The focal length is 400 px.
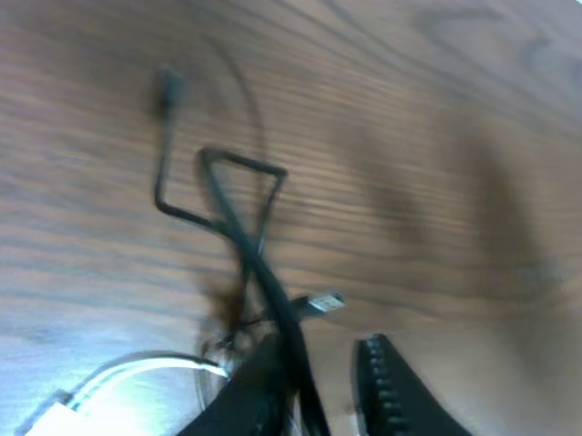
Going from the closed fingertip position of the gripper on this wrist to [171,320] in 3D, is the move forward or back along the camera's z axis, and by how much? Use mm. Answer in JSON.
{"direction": "forward", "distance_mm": 140}

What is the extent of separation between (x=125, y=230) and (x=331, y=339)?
15.5cm

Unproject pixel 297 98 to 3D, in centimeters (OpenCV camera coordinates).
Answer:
(0.5, -8.0, 26.4)

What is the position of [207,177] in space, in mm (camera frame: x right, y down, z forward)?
(-49, -24, 241)

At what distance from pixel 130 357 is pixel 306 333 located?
0.359 ft

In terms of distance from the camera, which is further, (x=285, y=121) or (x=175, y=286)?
(x=285, y=121)

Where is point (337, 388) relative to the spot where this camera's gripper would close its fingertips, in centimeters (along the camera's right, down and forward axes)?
(2.7, 9.0, 18.9)

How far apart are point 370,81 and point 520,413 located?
14.14 inches

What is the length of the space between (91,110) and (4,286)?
0.316ft

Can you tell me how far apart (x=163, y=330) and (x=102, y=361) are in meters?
0.033

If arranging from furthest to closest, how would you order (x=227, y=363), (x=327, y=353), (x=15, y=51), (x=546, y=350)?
(x=546, y=350) → (x=327, y=353) → (x=227, y=363) → (x=15, y=51)

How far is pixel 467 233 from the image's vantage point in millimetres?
337

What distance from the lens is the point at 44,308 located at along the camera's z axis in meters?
0.209

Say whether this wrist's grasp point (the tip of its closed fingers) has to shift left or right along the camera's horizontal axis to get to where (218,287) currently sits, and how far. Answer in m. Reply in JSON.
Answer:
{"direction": "left", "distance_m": 0.051}

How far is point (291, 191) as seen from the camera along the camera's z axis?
26.4 cm

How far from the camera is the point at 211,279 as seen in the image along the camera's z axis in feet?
0.799

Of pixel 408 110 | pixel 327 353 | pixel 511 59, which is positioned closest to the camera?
pixel 327 353

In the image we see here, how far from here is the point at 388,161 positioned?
0.978 feet

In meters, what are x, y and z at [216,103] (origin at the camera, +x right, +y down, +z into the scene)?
(-0.044, -0.069, 0.242)

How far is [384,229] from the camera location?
0.978 ft

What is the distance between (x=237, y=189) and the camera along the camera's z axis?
249mm

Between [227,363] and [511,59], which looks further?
[511,59]

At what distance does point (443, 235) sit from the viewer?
32.4 centimetres

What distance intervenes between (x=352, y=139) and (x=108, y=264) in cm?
17.6

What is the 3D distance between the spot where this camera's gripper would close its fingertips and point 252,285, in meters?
0.163

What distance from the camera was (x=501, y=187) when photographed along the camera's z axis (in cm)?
35.5

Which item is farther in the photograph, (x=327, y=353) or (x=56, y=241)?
(x=327, y=353)
